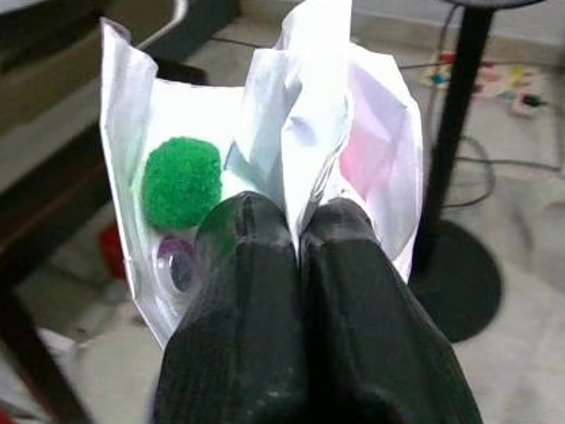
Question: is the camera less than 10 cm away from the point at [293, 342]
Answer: Yep

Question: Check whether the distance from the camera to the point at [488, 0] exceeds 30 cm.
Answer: Yep

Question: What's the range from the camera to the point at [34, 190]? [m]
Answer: Roughly 0.559 m.

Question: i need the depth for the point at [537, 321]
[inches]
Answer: The camera is 36.3 in from the point at [537, 321].

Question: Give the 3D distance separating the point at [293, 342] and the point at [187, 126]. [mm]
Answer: About 73 mm.

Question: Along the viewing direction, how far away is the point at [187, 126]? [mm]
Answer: About 122 mm from the camera.

